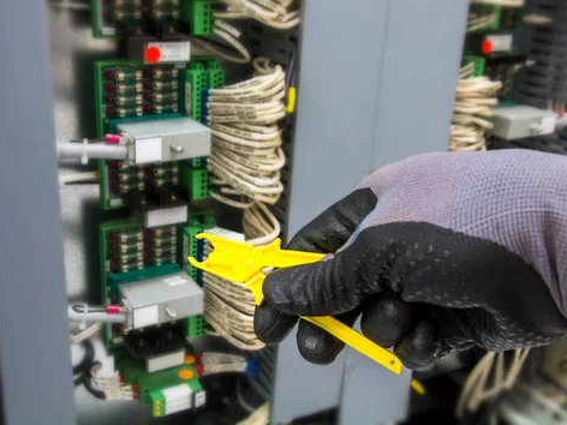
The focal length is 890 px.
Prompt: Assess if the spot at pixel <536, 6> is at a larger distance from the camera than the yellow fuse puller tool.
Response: Yep.

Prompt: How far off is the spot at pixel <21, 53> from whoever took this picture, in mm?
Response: 804

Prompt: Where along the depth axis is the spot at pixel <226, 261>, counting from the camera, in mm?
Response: 738

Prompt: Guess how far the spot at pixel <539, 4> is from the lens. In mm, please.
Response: 1202

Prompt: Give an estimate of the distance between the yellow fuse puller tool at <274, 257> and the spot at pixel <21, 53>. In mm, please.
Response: 295

